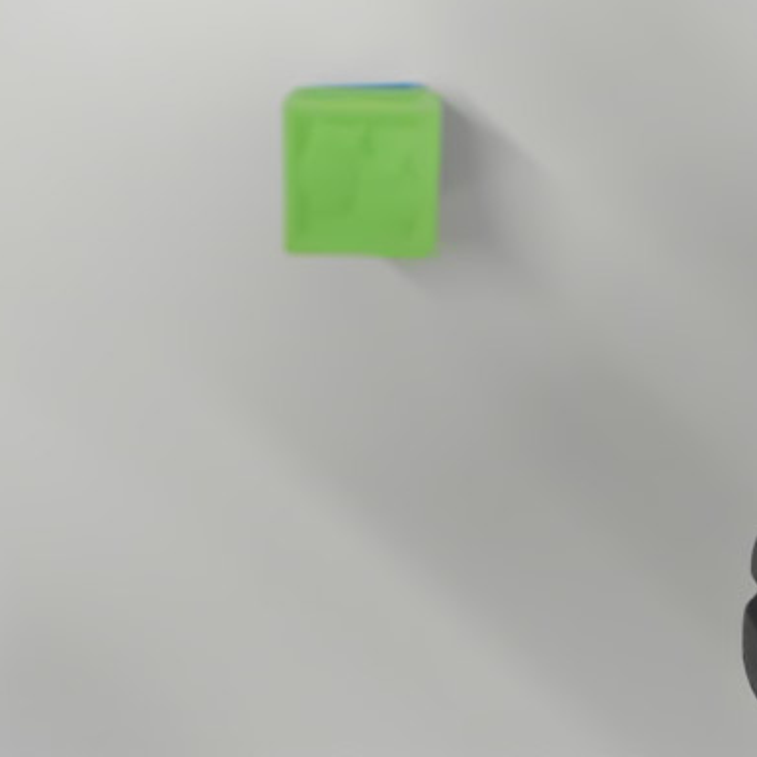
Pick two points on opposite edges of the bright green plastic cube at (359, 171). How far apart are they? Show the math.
True span ≈ 5.3 cm
Edges: (285, 171), (439, 171)
Span in pixels = 439 - 285 = 154 px
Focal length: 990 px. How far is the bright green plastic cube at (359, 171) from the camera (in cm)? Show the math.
Depth = focal length · true span / span in pixels = 990 · 5.3 / 154 = 34.1 cm
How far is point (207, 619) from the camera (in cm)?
50.9
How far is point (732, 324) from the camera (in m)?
0.467
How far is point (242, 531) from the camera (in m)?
0.495
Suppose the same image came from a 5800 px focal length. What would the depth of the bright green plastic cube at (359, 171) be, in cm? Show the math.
Depth = focal length · true span / span in pixels = 5800 · 5.3 / 154 = 199.6 cm
